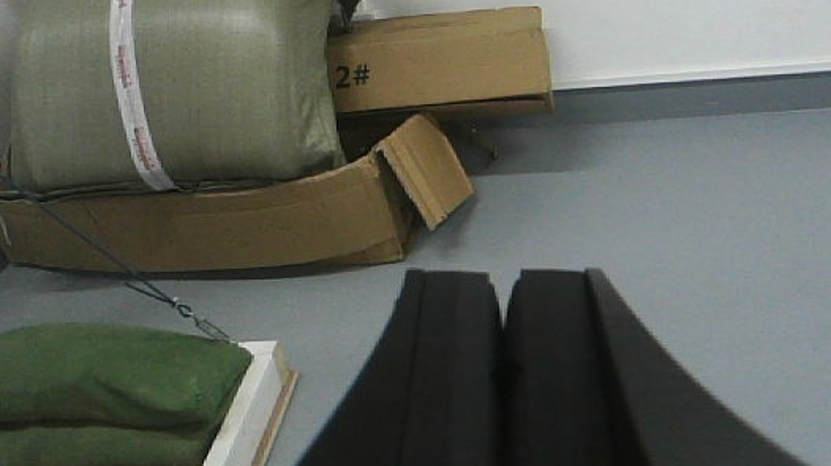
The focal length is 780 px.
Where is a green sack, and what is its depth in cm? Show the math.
Position in the image: (122, 375)
Endpoints: (122, 425), (125, 325)
Apparent size = √((125 − 122)² + (425 − 325)²) = 100 px
Physical size ≈ 15.6 cm
Depth = focal length × physical size ÷ apparent size = 780 × 15.6 ÷ 100 = 121.7 cm
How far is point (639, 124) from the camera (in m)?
2.037
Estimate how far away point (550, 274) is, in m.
0.128
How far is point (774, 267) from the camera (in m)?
1.497
